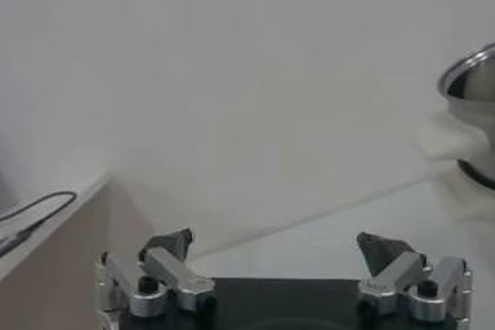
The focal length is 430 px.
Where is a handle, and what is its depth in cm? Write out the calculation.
Position in the image: (451, 139)
Endpoints: (415, 137), (483, 134)
Apparent size = sqrt((483 - 415)^2 + (137 - 134)^2) = 68 px
Actual size: about 5.6 cm
Distance = focal length * actual size / apparent size = 430 * 5.6 / 68 = 35.4 cm
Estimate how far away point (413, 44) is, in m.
0.646
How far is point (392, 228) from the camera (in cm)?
60.1
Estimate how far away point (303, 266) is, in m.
0.601
